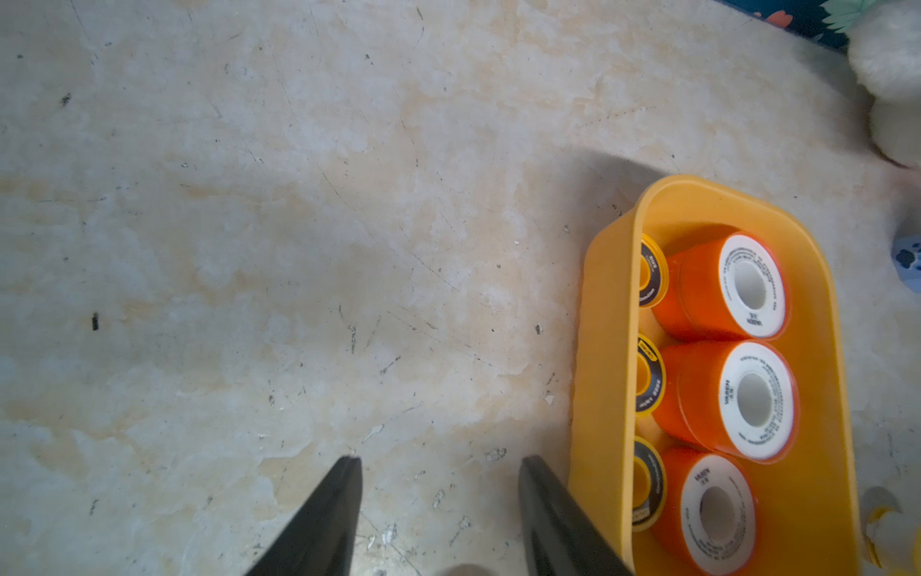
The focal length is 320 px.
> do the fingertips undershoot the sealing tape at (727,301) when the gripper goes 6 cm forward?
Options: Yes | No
Yes
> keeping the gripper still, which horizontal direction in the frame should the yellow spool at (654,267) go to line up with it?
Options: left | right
left
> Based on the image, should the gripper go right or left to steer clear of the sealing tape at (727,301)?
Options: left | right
left
